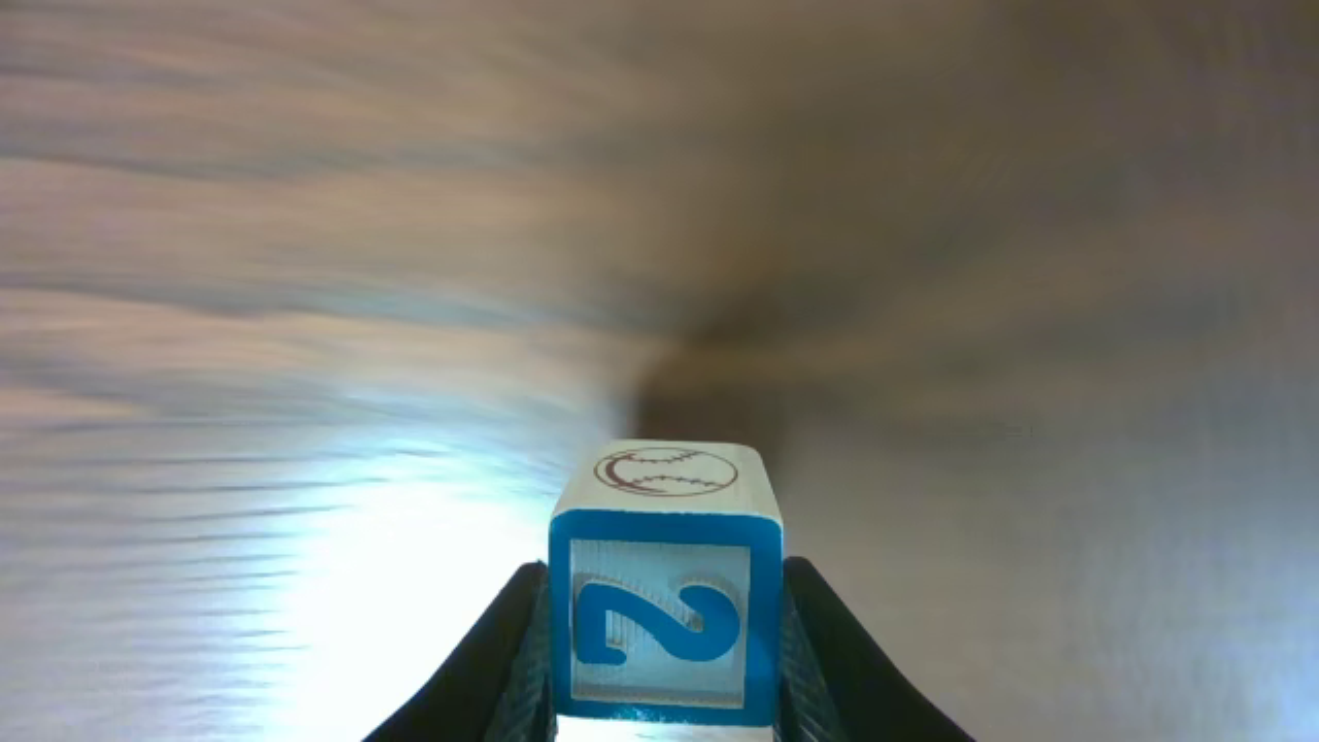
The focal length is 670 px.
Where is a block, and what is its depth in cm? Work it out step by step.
Position in the image: (666, 526)
Edges: (551, 583), (782, 583)
Apparent size = 782 - 551 = 231 px
Actual size ≈ 2.8 cm
Depth = focal length × actual size / apparent size = 670 × 2.8 / 231 = 8.1 cm
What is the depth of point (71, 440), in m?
0.14
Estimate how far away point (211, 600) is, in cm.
13.9
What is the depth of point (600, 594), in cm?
8.2
